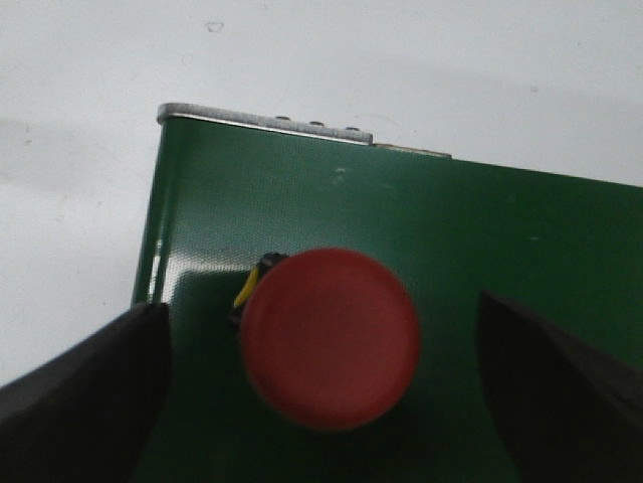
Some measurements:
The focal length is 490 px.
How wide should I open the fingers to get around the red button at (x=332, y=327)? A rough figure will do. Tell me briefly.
Approximately 4 cm.
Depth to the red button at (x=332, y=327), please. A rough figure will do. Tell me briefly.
Estimated at 11 cm.
